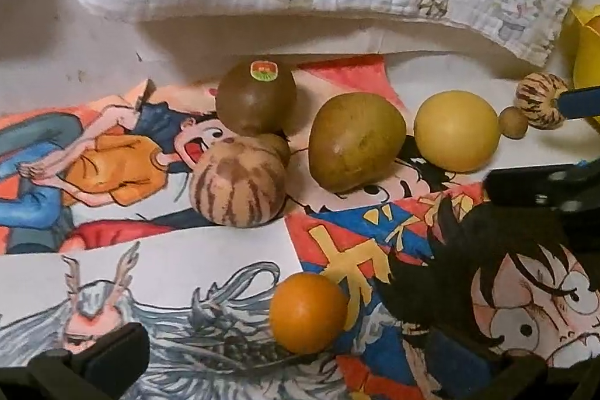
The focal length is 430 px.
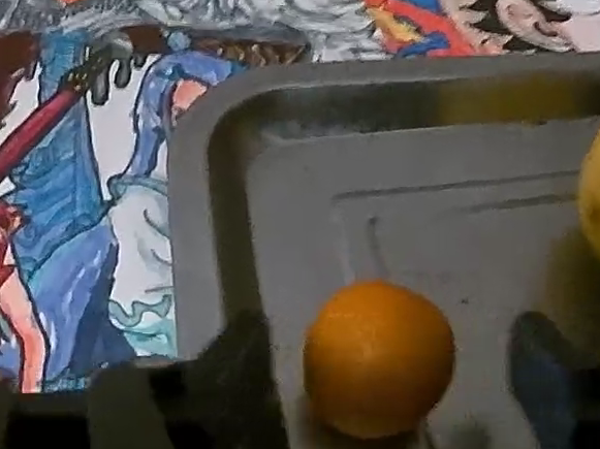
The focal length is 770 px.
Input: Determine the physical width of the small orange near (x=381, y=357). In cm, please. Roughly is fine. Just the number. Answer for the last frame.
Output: 3
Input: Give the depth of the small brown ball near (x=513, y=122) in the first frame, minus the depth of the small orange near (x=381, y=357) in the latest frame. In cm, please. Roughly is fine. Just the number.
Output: 16
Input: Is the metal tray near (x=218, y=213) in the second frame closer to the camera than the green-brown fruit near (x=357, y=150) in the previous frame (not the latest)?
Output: Yep.
